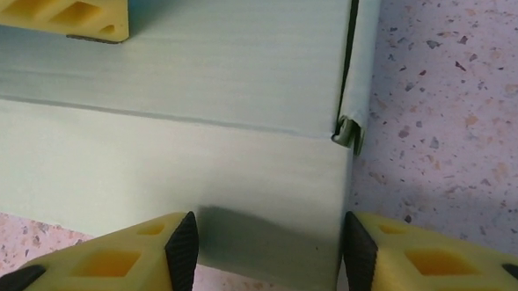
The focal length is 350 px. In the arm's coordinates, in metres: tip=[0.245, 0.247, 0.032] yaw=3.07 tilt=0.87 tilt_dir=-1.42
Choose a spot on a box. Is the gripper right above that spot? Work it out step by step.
Box: pixel (226, 113)
Where the gripper would land: (269, 229)
Gap right in the image ≈ -0.008 m
Gap up in the image ≈ 0.028 m
Image right, in the arm's axes = (cos(yaw), sin(yaw)) = (cos(3.07), sin(3.07)) = (-0.997, 0.072)
Image up, in the arm's axes = (-sin(yaw), cos(yaw)) = (-0.072, -0.997)
Move = gap right × image right + gap up × image up = -0.008 × (-0.997, 0.072) + 0.028 × (-0.072, -0.997) = (0.006, -0.028) m
Target = tip + move = (0.245, 0.247) + (0.006, -0.028) = (0.251, 0.219) m
Distance to move = √(0.006² + (-0.028)²) = 0.029 m
Lined up (within 0.02 m)? 0.029 ≥ 0.02, so no
